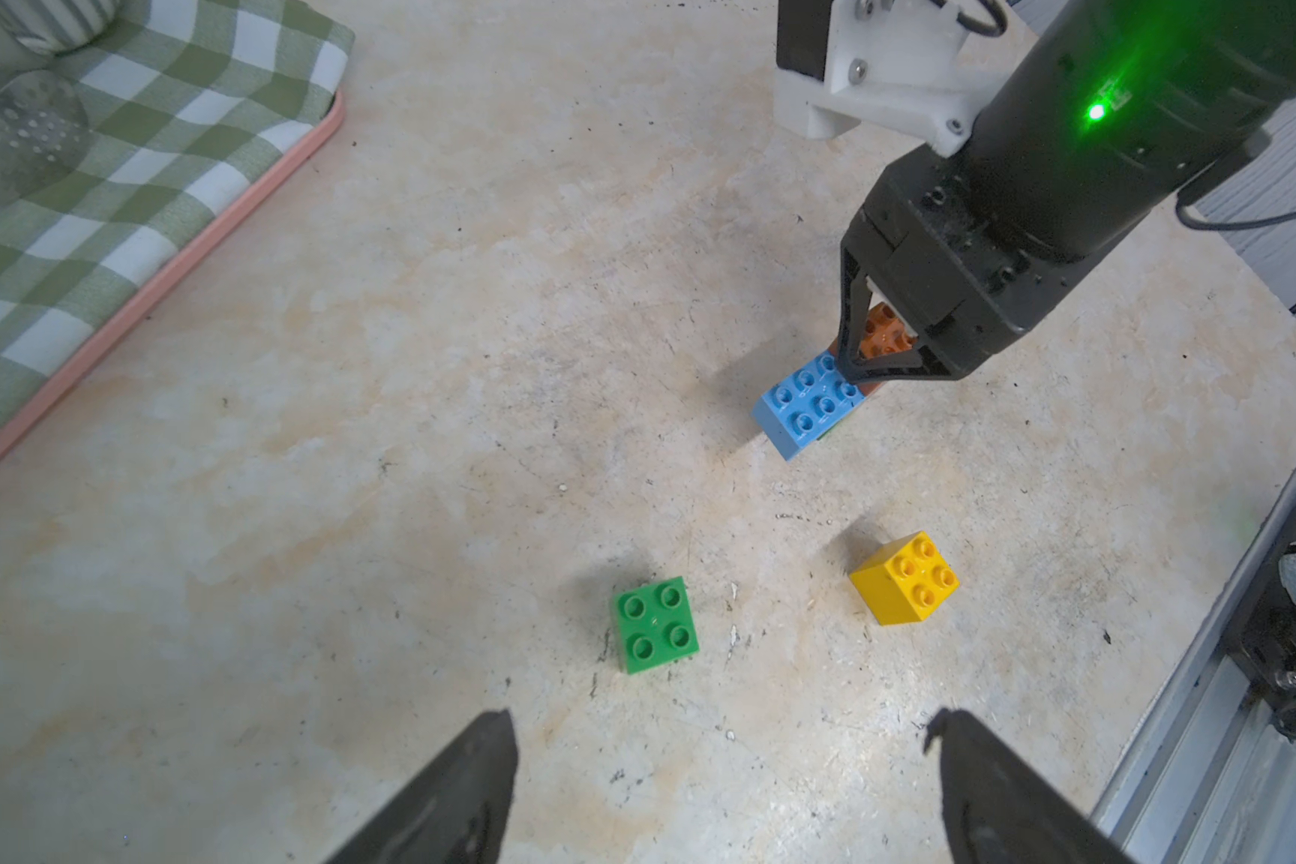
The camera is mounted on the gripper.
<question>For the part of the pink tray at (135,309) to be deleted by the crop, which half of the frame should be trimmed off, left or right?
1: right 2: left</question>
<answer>2</answer>
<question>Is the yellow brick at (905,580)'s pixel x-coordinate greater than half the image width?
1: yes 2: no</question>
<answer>1</answer>
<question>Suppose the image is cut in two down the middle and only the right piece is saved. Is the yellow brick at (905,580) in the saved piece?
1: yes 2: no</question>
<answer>1</answer>
